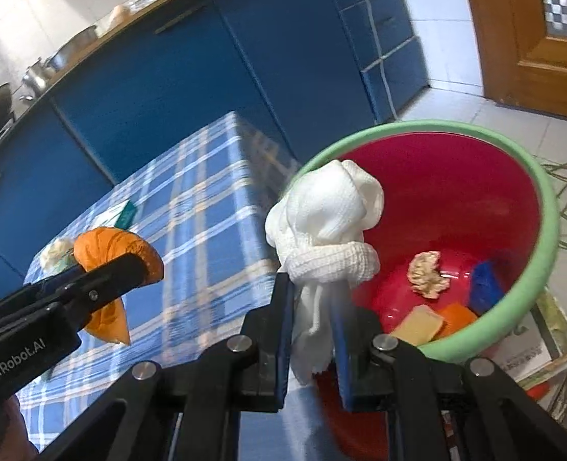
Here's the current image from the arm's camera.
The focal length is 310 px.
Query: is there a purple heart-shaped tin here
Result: nope
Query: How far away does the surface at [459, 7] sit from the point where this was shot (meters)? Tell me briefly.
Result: Roughly 0.800m.
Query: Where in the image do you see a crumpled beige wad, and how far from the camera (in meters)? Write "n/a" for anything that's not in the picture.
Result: [427, 276], 0.396m
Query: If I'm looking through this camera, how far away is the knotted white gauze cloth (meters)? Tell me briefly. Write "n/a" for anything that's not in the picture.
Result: It's 0.108m away.
